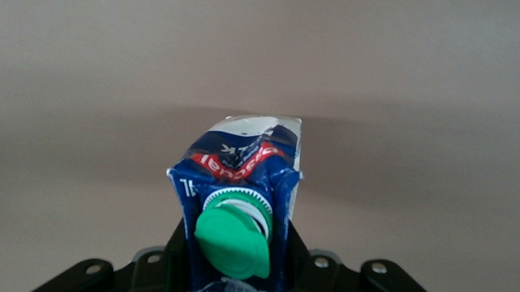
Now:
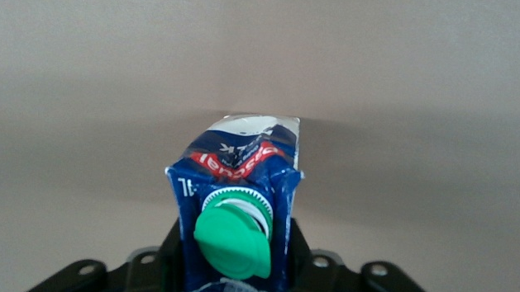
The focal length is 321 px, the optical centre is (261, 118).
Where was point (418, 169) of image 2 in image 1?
[429, 195]
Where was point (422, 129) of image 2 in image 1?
[433, 163]
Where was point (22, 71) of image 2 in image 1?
[99, 115]
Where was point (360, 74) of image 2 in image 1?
[385, 121]
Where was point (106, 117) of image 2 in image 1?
[171, 154]
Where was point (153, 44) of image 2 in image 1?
[215, 95]
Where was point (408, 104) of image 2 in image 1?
[422, 144]
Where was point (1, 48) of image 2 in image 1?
[81, 96]
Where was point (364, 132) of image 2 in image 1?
[387, 166]
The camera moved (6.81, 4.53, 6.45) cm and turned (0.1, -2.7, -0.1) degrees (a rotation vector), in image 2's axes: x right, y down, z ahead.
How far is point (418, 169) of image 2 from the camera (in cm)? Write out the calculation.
In image 1: (429, 195)
Lens distortion: small
Corrected for the turn = (429, 195) rotated by (-0.1, 2.7, 0.1) degrees = (449, 198)
Disparity in x = 449 - 418 = 31 px
Pixels from centre = 449 - 261 = 188 px
Depth = (focal length · move right - pixels from centre · move ahead) / disparity = (321 · 6.81 - 188 · 6.45) / 31 = (2186.01 - 1212.6) / 31 = 973.41 / 31 = 31.4 cm
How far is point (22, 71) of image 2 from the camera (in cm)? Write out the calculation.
In image 1: (99, 115)
Lens distortion: small
Corrected for the turn = (99, 115) rotated by (-0.1, 2.7, 0.1) degrees = (118, 115)
Disparity in x = 118 - 22 = 96 px
Pixels from centre = 118 - 261 = -143 px
Depth = (focal length · move right - pixels from centre · move ahead) / disparity = (321 · 6.81 - (-143) · 6.45) / 96 = (2186.01 - (-922.35)) / 96 = 3108.36 / 96 = 32.4 cm
